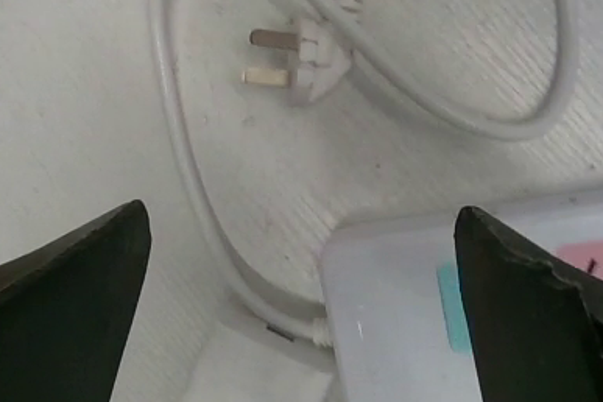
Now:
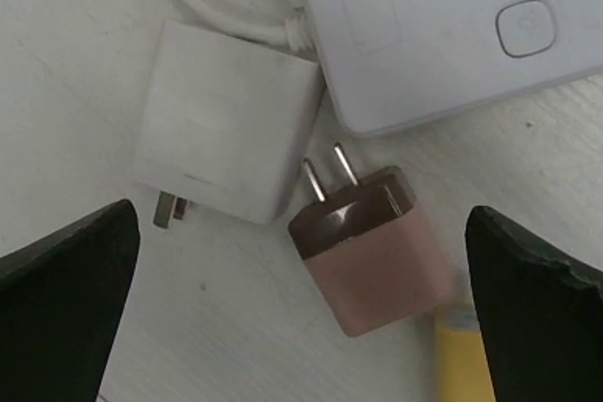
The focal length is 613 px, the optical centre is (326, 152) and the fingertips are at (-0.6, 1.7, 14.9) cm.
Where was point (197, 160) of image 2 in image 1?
out of view
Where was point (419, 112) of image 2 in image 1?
out of view
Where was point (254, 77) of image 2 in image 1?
[283, 380]
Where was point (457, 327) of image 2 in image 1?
out of view
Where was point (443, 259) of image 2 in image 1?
out of view
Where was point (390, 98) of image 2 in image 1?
out of view
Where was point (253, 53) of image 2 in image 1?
[285, 363]
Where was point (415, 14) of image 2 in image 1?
[419, 359]
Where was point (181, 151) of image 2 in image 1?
out of view
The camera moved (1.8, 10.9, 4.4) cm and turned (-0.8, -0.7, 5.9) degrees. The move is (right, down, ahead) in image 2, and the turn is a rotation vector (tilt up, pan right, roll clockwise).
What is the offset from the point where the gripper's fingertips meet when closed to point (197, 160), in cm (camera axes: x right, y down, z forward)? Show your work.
Same point in image 1: out of view, so can't triangulate
Depth ≈ 20.0 cm
Right of the camera = (x − centre x) × depth / focal length = (197 − 326) × 20.0 / 613 = -4.2 cm
Down from the camera = (y − centre y) × depth / focal length = (160 − 152) × 20.0 / 613 = 0.3 cm
Offset = (right, down, depth) − fingertips = (-4.2, 0.3, 20.0) − (-0.6, 1.7, 14.9) = (-3.6, -1.4, 5.1) cm
If I closed now, would that point be between the fingertips? no
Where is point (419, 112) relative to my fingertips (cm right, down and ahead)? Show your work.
Same point in image 1: out of view, so can't triangulate
Depth ≈ 18.4 cm
Right of the camera = (x − centre x) × depth / focal length = (419 − 326) × 18.4 / 613 = 2.8 cm
Down from the camera = (y − centre y) × depth / focal length = (112 − 152) × 18.4 / 613 = -1.2 cm
Offset = (right, down, depth) − fingertips = (2.8, -1.2, 18.4) − (-0.6, 1.7, 14.9) = (3.4, -2.9, 3.5) cm
If I closed now, would that point be between the fingertips? no
